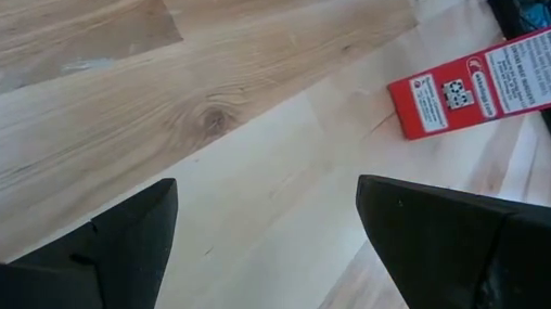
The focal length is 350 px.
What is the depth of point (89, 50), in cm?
12.2
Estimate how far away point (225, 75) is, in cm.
15.8
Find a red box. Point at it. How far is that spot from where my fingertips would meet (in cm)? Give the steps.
Where the fingertips would meet: at (266, 193), depth ≈ 11.0 cm
Red box: at (514, 79), depth ≈ 19.1 cm
Ahead = object depth − fingertip depth = 19.1 − 11.0 = 8.1 cm
Right of the fingertips ≈ 14.4 cm
Down from the fingertips ≈ -4.8 cm
Distance = √(ahead² + right² + down²) = √(8.1² + 14.4² + (-4.8)²) = 17.2 cm
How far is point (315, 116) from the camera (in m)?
0.19
